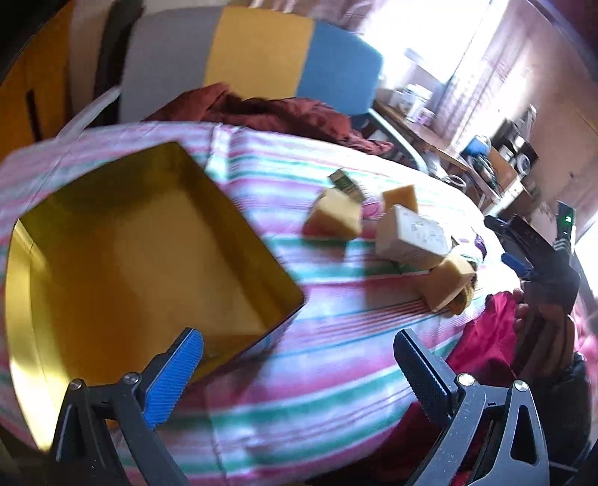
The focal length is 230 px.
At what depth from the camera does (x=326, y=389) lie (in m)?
0.193

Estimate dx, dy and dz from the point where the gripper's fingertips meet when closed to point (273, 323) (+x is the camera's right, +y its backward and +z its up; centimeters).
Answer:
(-2.4, -8.7, -2.6)

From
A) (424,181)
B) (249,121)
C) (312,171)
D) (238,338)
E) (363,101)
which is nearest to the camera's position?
(238,338)

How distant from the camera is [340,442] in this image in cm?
16.6

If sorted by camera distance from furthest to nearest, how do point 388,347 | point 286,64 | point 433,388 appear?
point 286,64 → point 388,347 → point 433,388

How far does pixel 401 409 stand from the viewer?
7.82 inches

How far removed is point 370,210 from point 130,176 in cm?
38.3

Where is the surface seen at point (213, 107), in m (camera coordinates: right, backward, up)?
(-0.217, -0.465, 0.397)

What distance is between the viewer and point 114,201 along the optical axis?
229mm

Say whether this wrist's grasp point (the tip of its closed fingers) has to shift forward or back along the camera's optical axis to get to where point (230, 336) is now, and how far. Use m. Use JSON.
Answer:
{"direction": "forward", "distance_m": 0.068}

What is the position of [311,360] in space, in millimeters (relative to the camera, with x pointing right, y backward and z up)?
(13, -205, -94)

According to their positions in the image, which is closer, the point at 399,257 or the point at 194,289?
the point at 194,289

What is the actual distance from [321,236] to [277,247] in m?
0.067

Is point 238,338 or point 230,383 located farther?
point 238,338

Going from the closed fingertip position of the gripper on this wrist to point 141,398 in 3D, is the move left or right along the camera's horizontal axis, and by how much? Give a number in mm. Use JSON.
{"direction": "left", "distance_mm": 54}

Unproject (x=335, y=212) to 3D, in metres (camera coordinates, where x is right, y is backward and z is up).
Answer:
(0.049, -0.288, 0.062)

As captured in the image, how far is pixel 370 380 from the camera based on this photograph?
0.688 feet

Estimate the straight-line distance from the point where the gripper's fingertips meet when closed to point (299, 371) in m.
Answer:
0.094

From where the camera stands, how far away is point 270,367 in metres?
0.192

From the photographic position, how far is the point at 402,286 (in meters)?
0.301

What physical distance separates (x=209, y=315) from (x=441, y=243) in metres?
0.305

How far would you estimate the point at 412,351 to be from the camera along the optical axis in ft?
0.286

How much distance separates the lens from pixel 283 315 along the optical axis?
0.222 metres

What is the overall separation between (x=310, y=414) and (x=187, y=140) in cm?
44.8

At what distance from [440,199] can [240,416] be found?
677mm

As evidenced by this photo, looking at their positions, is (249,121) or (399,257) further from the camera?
(249,121)

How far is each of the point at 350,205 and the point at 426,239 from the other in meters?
0.115
